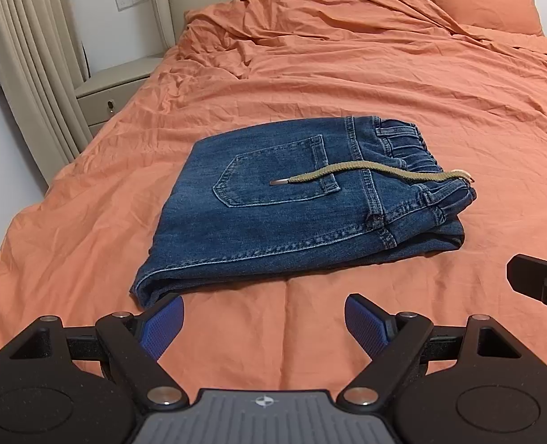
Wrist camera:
what's the real distance the surface at (103, 164) to the nightstand at (110, 90)
(in mm) Tell me briefly. Answer: My estimate is 1001 mm.
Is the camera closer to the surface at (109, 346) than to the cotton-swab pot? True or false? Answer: I can't find the cotton-swab pot in this picture.
